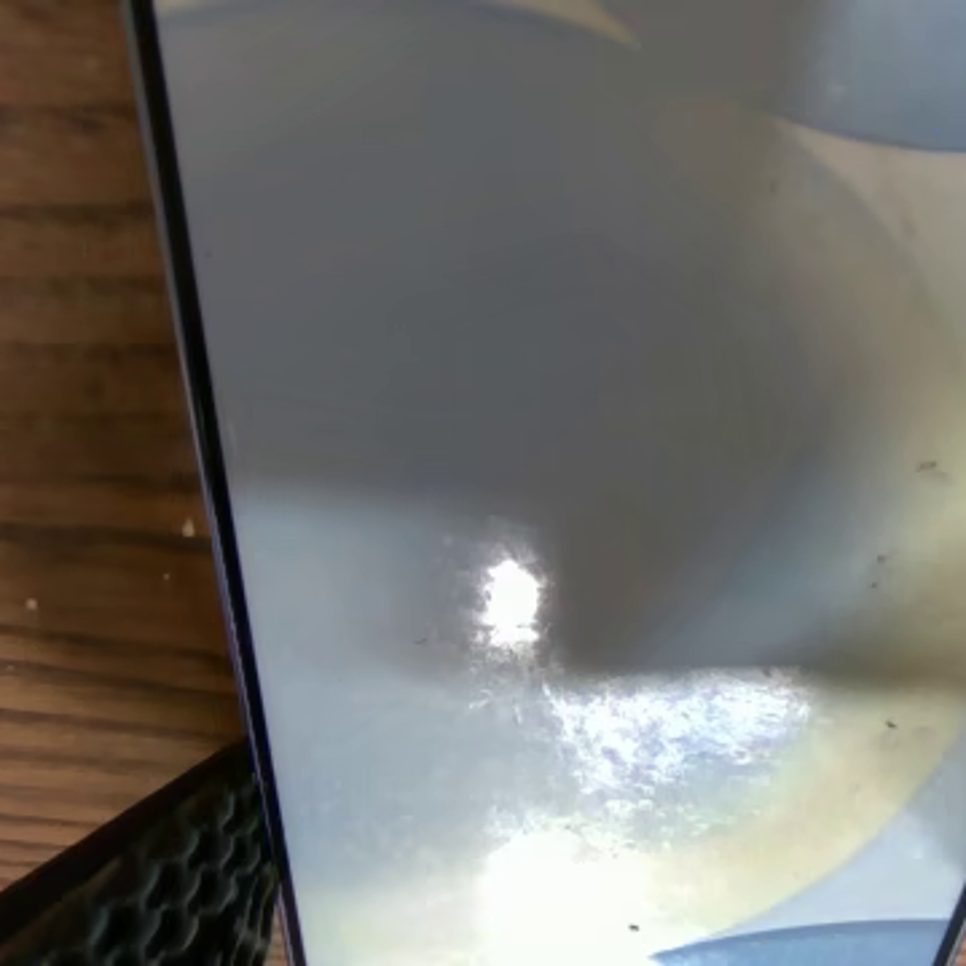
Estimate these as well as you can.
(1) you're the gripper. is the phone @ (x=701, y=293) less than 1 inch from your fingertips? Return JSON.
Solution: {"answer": false}
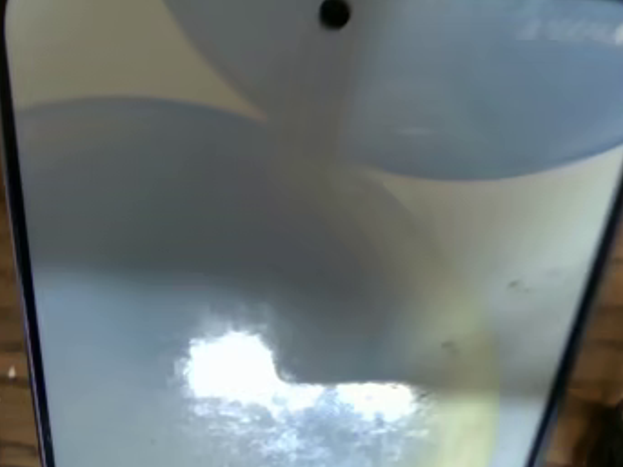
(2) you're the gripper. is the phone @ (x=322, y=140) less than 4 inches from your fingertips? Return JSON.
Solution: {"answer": true}
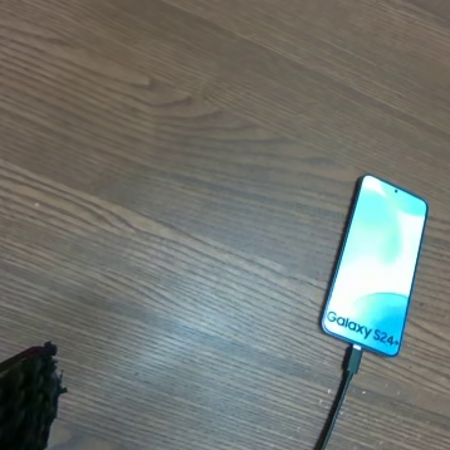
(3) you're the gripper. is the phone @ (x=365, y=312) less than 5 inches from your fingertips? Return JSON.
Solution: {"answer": false}
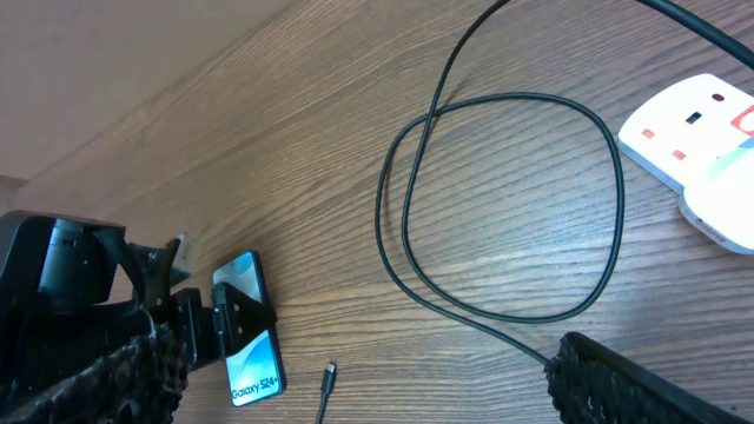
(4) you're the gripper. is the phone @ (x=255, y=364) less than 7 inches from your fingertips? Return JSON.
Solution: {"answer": false}
